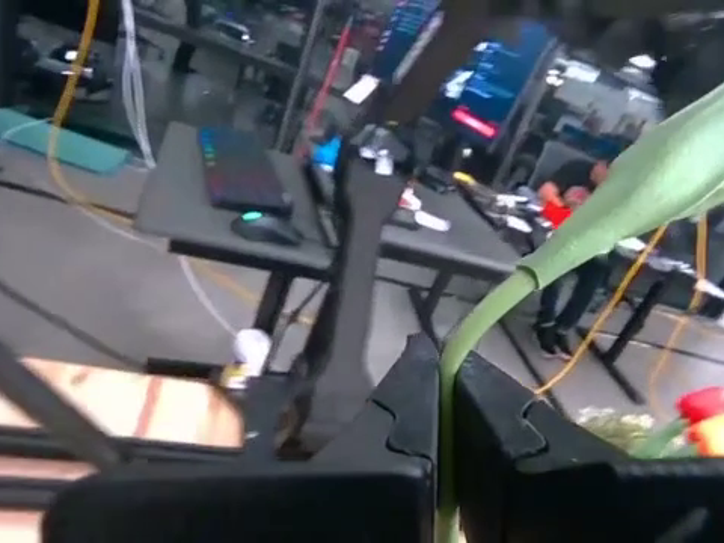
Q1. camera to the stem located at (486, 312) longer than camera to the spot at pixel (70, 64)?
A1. no

